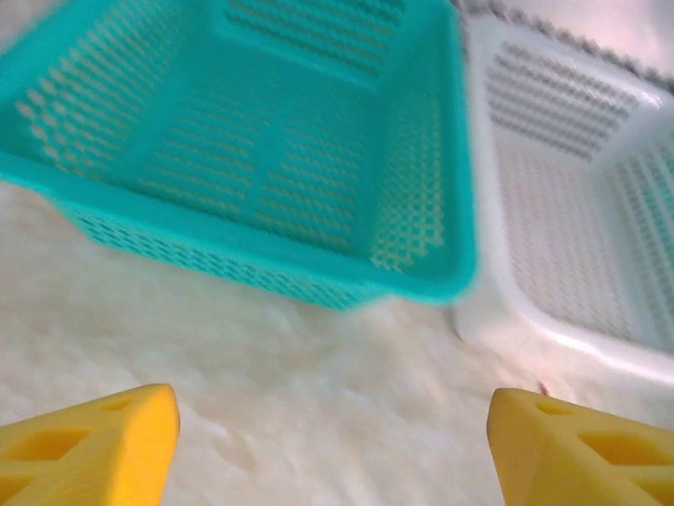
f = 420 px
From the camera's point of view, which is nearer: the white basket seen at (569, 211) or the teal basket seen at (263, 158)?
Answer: the teal basket
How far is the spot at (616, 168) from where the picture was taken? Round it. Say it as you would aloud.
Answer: forty-six centimetres
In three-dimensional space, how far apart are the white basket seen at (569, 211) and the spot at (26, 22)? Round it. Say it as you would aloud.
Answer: fifty-six centimetres
